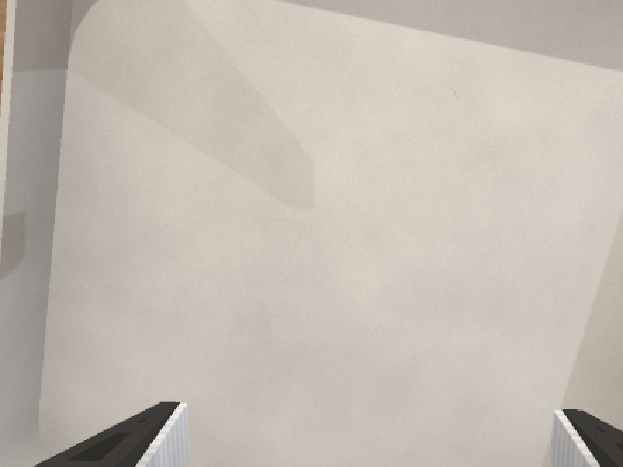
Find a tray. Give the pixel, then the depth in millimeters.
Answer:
(384, 194), 148 millimeters

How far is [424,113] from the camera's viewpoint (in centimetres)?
14.1

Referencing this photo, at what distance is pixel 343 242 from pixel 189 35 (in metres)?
0.073

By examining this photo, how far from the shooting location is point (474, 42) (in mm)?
136

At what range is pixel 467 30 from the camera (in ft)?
0.443

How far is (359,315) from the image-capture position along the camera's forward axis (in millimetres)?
157

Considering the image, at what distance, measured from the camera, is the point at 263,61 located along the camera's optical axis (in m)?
0.143

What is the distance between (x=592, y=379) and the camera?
0.152 meters

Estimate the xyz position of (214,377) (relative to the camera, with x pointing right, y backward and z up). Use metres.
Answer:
(-0.031, -0.167, -0.046)

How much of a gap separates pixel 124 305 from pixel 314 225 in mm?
65

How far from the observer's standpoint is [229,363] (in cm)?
16.5

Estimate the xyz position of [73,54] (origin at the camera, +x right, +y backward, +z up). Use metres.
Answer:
(-0.067, -0.149, 0.051)

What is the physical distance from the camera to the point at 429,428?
162 mm
